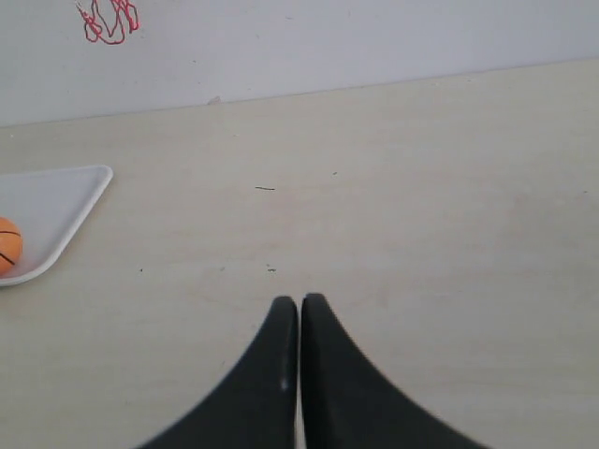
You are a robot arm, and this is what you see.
what is distance of the surface at 579,253 to the camera
Give it in m. -> 0.337 meters
From the camera's viewpoint, is the surface at 363,64 closer in than the surface at 578,161? -> No
Please report the distance between the lens and the surface at 47,345. Give it in m. -> 0.339 meters
What's the camera depth reading for the surface at 324,282, in m? -> 0.348 meters
Can you tell how far the surface at 542,23 is from the camera, in m? -> 0.599 meters
